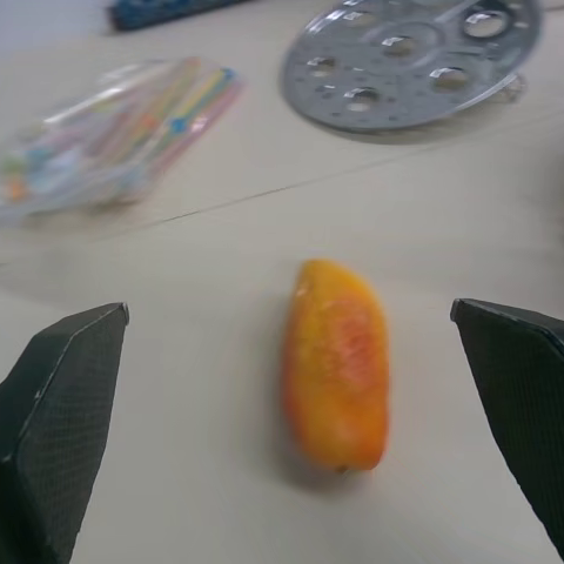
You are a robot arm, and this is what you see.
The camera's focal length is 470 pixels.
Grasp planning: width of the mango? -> 2.1 inches
